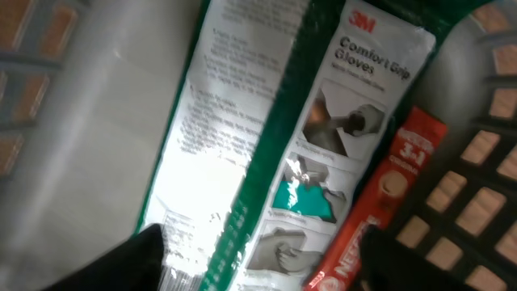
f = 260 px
> Figure out the distance from the fingertips to the red sachet.
[A] 12 cm [B] 3 cm [C] 25 cm [D] 5 cm
A
> Along the approach direction, how far is the glove packet past the fingertips?
[A] 17 cm [B] 37 cm [C] 82 cm [D] 8 cm
D
> how much do we shift the wrist sideways to center the fingers on the glove packet
[A] 4 cm left [B] 4 cm right
B
